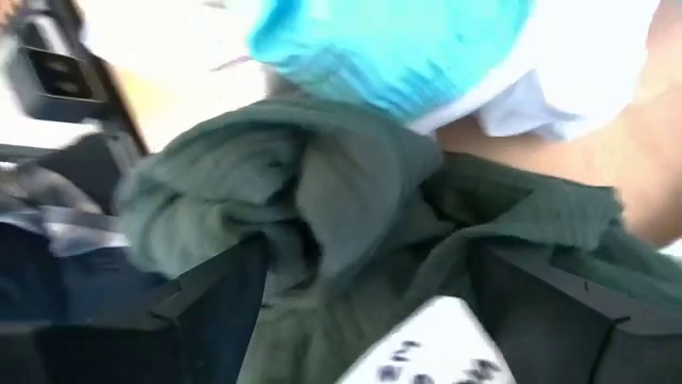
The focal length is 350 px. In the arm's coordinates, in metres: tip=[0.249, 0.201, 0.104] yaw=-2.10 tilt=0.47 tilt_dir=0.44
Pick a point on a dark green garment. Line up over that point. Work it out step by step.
Dark green garment: pixel (352, 192)
Where the gripper would land: (374, 252)
Error right in the image ~ -0.004 m
Error up in the image ~ 0.019 m
Image right, in the arm's axes = (cos(yaw), sin(yaw)) = (cos(-2.10), sin(-2.10)) = (-0.505, -0.863)
Image up, in the arm's axes = (-sin(yaw), cos(yaw)) = (0.863, -0.505)
Move = error right * image right + error up * image up = -0.004 * (-0.505, -0.863) + 0.019 * (0.863, -0.505) = (0.018, -0.006) m
Goal = tip + move = (0.249, 0.201) + (0.018, -0.006) = (0.267, 0.195) m
Length of the move = sqrt(0.018**2 + (-0.006)**2) = 0.019 m
Lined up before moving (within 0.02 m)? 0.019 < 0.02, so yes
